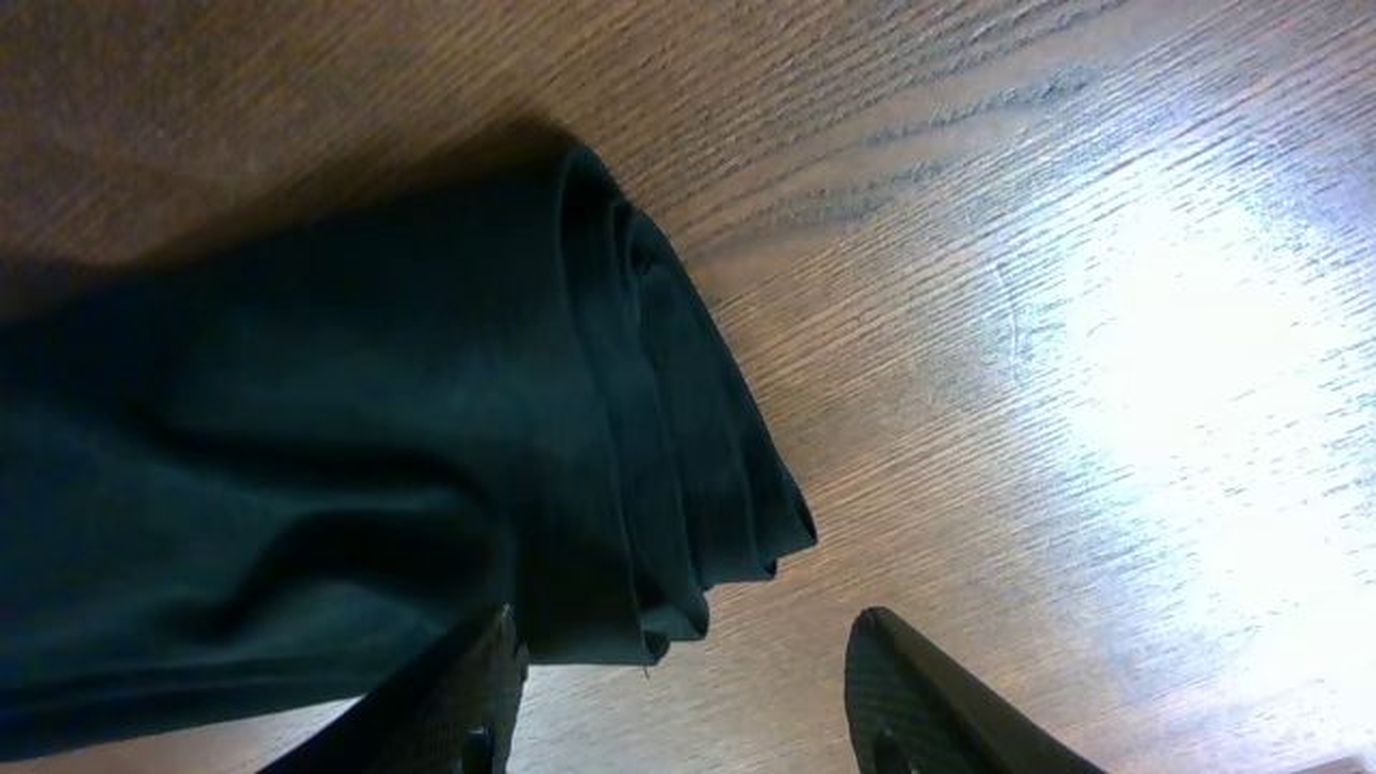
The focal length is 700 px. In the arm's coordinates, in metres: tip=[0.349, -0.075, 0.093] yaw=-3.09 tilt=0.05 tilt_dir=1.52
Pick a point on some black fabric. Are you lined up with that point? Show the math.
Black fabric: pixel (398, 422)
Where the gripper would land: (685, 358)
Gap right in the image ≈ -0.073 m
Gap up in the image ≈ -0.016 m
Image right, in the arm's axes = (cos(yaw), sin(yaw)) = (cos(-3.09), sin(-3.09)) = (-0.999, -0.052)
Image up, in the arm's axes = (-sin(yaw), cos(yaw)) = (0.052, -0.999)
Move = gap right · image right + gap up · image up = -0.073 · (-0.999, -0.052) + (-0.016) · (0.052, -0.999) = (0.072, 0.020) m
New position = tip + move = (0.349, -0.075) + (0.072, 0.020) = (0.421, -0.055) m
Distance to move = √(0.072² + 0.020²) = 0.075 m
Lined up (within 0.02 m)? 0.075 ≥ 0.02, so no
